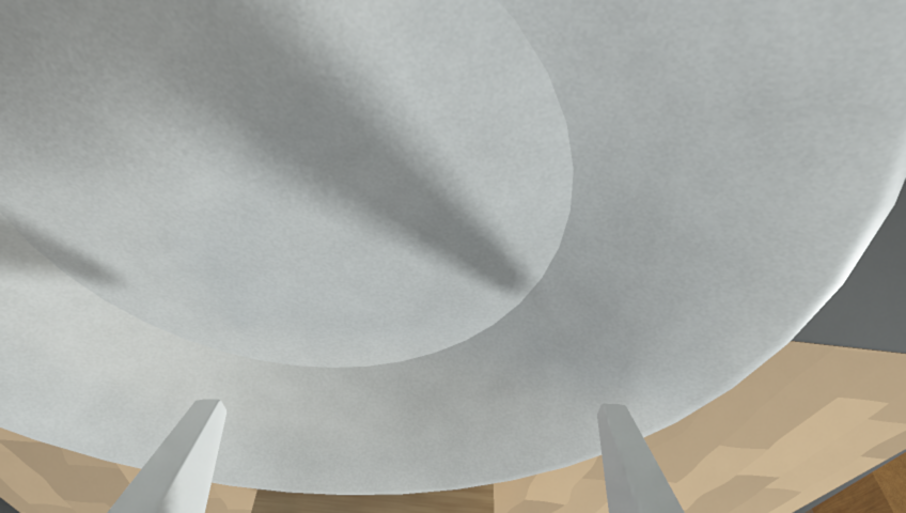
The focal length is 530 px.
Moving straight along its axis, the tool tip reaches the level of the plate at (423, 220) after 0.7 in.
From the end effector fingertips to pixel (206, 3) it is 3.3 in.
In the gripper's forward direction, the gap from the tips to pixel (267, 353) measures 0.7 in.
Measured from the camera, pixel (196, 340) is 5.2 in away.
